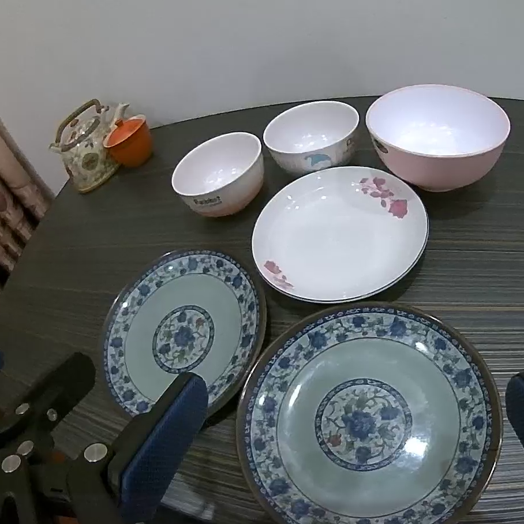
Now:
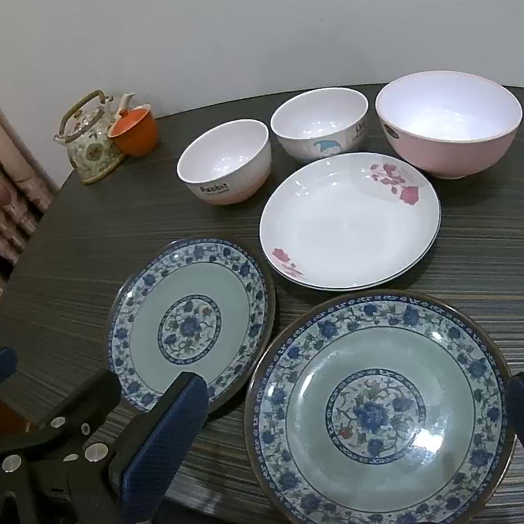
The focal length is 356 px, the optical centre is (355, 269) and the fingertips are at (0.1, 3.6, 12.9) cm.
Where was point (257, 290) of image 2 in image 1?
[249, 301]
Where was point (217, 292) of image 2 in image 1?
[210, 303]
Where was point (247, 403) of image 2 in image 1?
[239, 412]
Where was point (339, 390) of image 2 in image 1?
[328, 400]
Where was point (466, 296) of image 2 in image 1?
[452, 308]
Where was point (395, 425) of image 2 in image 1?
[382, 433]
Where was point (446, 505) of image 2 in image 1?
[432, 511]
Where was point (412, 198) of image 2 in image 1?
[400, 211]
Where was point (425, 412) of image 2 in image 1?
[411, 420]
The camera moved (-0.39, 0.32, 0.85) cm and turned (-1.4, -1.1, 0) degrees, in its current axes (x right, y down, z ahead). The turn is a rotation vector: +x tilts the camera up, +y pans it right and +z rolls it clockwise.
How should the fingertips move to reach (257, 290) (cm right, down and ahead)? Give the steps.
In image 1: (249, 301)
Lens distortion: small
With the camera's turn undone = (249, 301) rotated by (1.4, 1.1, 0) degrees = (257, 292)
Disparity in y = 292 - 290 = 2 px, too small to triangulate
Estimated depth: about 30.7 cm
Right of the camera: about -8.8 cm
Down from the camera: about 1.8 cm
From the fingertips = (right, down, depth) - fingertips = (-8.8, 1.8, 30.7) - (0.1, 3.6, 12.9) = (-8.9, -1.8, 17.8) cm
Would closing now pinch that exact spot? no
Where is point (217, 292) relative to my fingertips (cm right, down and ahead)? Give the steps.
In image 1: (210, 303)
Lens distortion: small
With the camera's turn undone = (210, 303) rotated by (1.4, 1.1, 0) degrees = (218, 294)
Disparity in y = 294 - 292 = 2 px, too small to triangulate
Estimated depth: about 32.1 cm
Right of the camera: about -13.2 cm
Down from the camera: about 2.2 cm
From the fingertips = (right, down, depth) - fingertips = (-13.2, 2.2, 32.1) - (0.1, 3.6, 12.9) = (-13.3, -1.4, 19.2) cm
Would closing now pinch that exact spot? no
